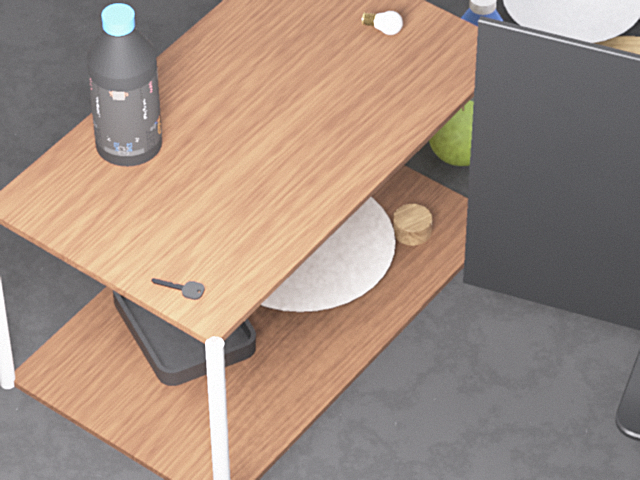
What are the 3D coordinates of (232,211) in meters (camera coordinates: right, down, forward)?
(-0.085, -0.028, 2.387)

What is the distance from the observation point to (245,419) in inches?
100.07

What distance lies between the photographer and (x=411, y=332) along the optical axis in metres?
2.632

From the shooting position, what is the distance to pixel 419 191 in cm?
276.4

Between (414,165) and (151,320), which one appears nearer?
(151,320)

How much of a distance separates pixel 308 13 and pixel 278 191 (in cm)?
26.2

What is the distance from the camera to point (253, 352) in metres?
2.599

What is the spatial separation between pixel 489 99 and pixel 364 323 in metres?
0.360

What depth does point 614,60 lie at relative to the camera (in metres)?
2.282

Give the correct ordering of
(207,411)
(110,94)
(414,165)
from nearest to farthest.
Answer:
(110,94) → (207,411) → (414,165)

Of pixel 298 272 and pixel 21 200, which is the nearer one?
pixel 21 200

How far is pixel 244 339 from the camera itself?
2612 millimetres

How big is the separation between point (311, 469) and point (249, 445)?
0.069 metres

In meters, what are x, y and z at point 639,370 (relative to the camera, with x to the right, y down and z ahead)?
(0.336, 0.137, 2.582)

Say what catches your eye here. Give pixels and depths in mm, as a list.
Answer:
- key (187, 289): 2313 mm
- bulb (384, 21): 2543 mm

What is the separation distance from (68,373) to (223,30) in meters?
0.395

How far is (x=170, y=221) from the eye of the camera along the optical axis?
93.61 inches

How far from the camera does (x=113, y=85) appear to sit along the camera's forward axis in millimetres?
2349
